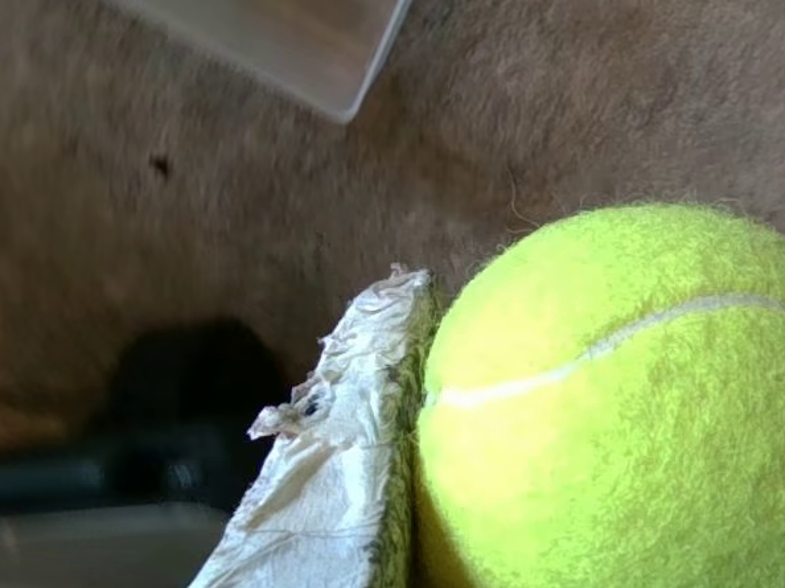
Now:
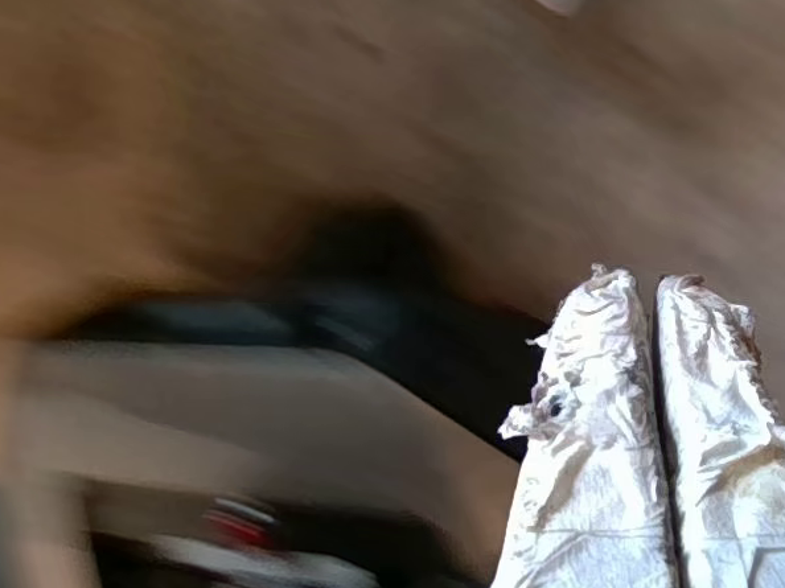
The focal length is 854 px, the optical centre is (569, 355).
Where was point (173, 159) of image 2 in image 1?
out of view
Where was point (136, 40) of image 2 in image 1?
out of view
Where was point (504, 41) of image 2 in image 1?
[311, 155]
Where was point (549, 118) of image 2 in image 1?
[367, 222]
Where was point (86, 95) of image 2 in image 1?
out of view
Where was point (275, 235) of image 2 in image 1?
[104, 370]
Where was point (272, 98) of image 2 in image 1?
[79, 235]
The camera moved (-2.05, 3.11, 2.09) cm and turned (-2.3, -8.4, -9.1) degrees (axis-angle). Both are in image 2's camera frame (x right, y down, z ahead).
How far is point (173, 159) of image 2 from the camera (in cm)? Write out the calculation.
In image 1: out of view, so can't triangulate
Depth ≈ 68.3 cm
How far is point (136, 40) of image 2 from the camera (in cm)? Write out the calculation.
In image 1: out of view, so can't triangulate
Depth ≈ 63.9 cm
